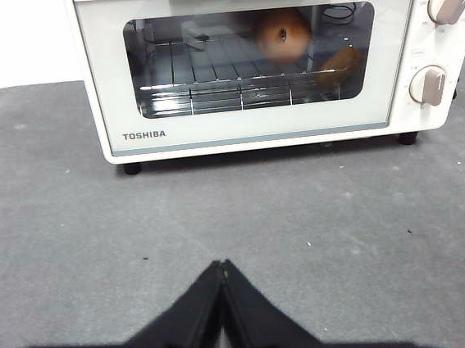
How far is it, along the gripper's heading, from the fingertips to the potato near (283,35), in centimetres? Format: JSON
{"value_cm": 26.5}
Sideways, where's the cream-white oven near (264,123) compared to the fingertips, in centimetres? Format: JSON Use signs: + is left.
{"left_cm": -4.3}
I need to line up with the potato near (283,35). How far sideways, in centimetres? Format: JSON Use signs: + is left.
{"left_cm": -5.6}
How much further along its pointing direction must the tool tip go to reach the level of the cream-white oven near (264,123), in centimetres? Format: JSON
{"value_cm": 27.8}
